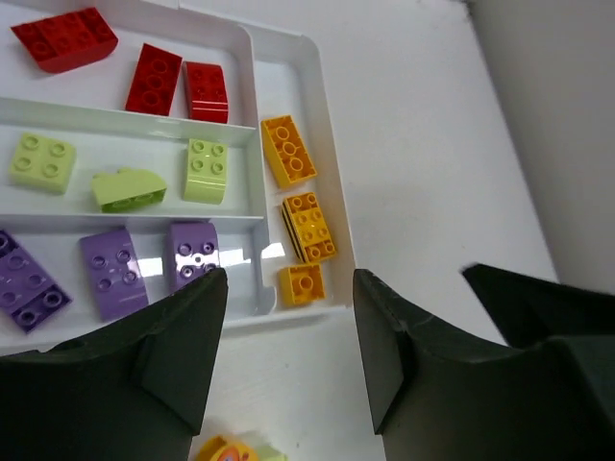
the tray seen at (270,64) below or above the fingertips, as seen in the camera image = Above.
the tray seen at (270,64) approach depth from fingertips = 0.30 meters.
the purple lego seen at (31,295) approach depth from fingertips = 0.04 meters.
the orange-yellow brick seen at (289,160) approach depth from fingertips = 0.19 meters.
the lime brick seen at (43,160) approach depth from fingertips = 0.12 meters.
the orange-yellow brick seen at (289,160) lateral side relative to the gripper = Left.
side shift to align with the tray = Left: 0.03 meters.
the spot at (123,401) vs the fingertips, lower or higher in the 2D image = Lower.
